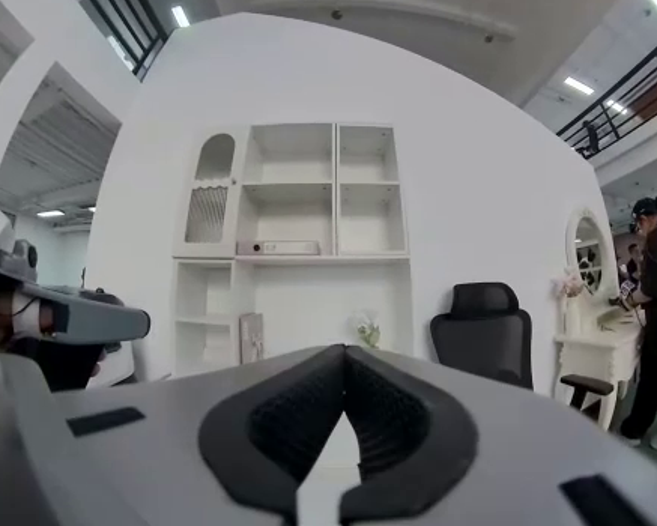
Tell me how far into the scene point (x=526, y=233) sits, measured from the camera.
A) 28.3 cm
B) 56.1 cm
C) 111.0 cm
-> C
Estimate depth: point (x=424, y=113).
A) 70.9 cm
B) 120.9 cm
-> B
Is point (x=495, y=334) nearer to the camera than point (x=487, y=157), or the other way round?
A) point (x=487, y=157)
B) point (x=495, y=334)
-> B
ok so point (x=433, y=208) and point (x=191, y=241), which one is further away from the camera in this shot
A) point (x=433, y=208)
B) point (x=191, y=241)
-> A
